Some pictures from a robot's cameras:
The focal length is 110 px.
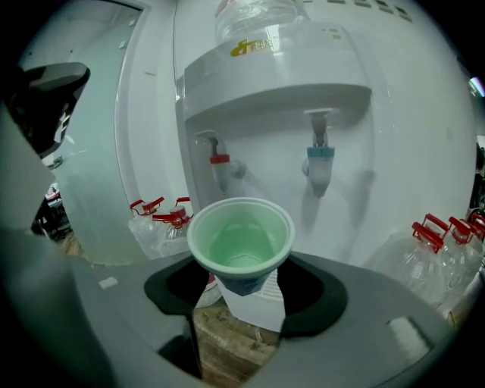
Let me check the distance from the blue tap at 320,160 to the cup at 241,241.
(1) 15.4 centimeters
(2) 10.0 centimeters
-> (2)
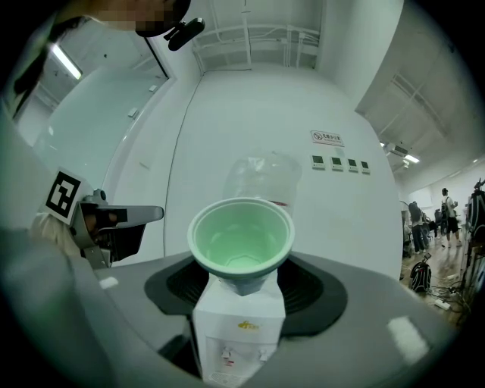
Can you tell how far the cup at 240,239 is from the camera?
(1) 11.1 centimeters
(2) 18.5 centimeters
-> (1)
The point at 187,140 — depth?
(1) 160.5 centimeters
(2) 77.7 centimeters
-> (2)
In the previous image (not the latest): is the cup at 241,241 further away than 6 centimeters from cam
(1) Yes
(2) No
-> (1)
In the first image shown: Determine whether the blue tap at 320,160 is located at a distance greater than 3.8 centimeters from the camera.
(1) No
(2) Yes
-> (2)
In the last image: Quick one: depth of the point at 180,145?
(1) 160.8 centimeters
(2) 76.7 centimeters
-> (2)
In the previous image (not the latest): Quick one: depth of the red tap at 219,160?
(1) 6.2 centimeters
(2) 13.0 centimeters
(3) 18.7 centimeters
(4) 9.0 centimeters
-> (2)
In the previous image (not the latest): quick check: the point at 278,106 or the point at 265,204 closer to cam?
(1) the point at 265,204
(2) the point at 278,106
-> (1)
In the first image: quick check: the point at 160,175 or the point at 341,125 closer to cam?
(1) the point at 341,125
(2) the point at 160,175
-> (1)
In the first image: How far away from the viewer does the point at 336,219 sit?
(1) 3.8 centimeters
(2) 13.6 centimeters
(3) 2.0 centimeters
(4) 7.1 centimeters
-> (2)
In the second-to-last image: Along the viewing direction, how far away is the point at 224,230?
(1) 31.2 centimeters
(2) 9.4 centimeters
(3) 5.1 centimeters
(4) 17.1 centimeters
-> (2)
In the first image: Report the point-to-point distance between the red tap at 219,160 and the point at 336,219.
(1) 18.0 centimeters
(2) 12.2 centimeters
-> (1)
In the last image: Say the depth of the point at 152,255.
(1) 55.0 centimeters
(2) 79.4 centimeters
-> (1)
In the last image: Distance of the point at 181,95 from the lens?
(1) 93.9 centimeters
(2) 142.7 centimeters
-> (1)
